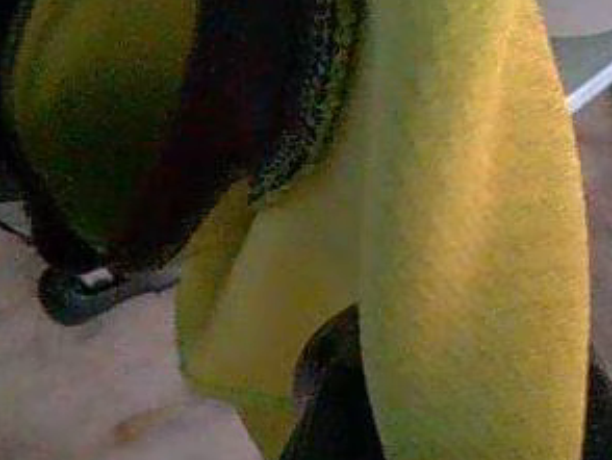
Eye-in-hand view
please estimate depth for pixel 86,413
74.7 cm
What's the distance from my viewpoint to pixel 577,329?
5.9 cm
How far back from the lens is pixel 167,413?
74.5 cm
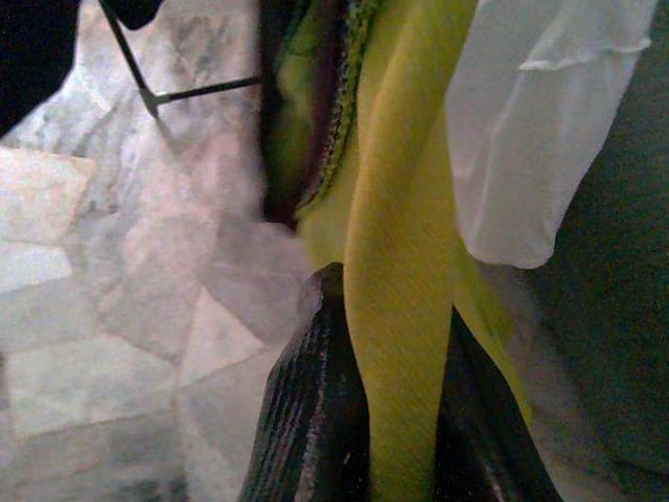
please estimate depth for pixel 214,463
70.3 cm
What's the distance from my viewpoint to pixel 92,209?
86.6 cm
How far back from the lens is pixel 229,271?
82.7 cm
